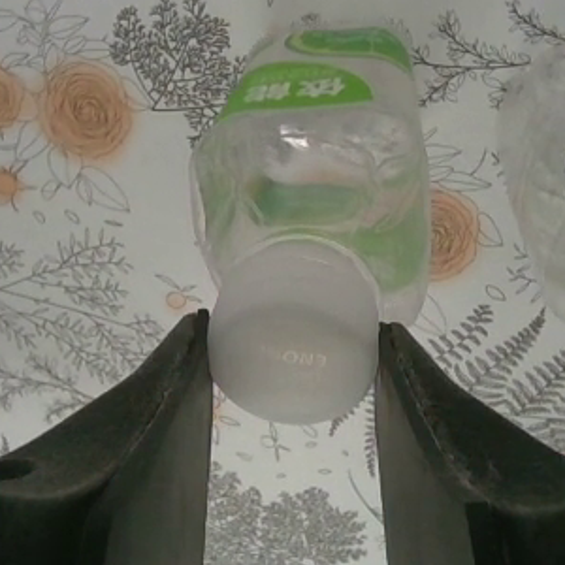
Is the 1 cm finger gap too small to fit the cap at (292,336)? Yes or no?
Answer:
yes
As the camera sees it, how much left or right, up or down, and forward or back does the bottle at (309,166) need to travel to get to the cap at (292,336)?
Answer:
0.3 cm left; 3.4 cm down; 3.4 cm back
